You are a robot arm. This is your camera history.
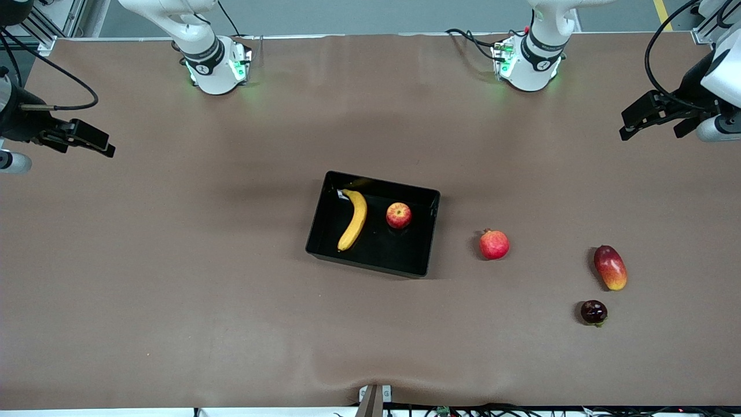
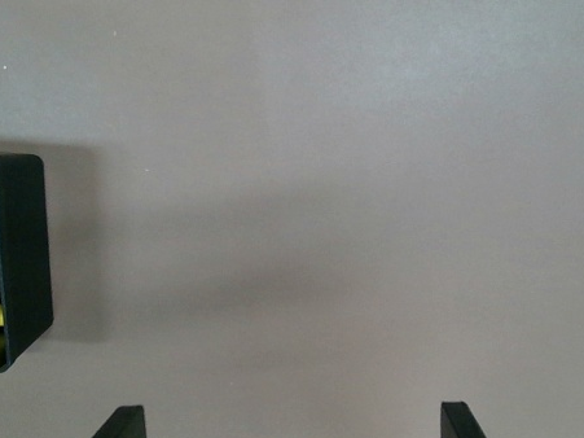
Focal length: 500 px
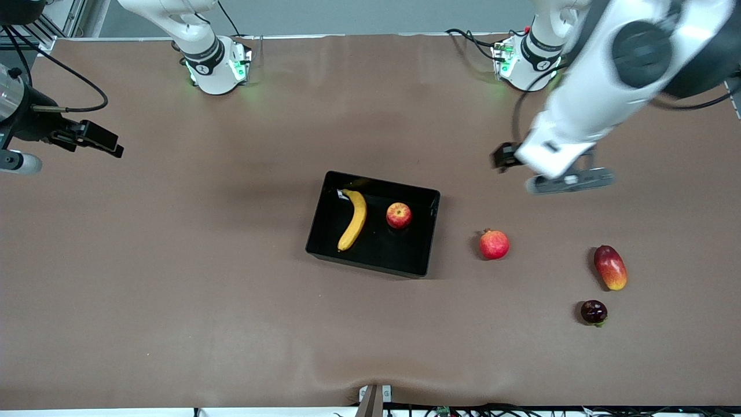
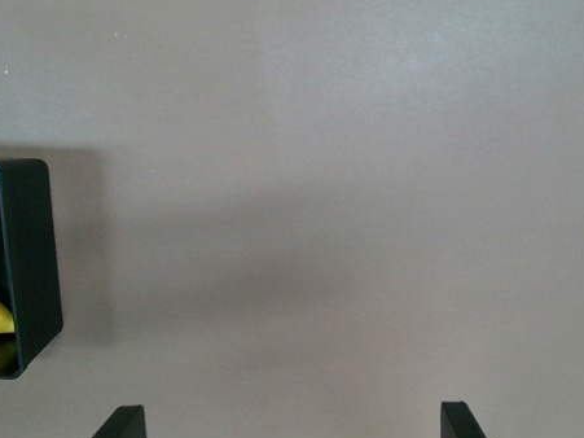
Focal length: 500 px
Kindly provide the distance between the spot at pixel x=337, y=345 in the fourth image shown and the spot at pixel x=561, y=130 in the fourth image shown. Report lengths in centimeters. 36.6 cm
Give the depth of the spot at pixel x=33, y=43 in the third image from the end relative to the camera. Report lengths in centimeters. 59.2 cm
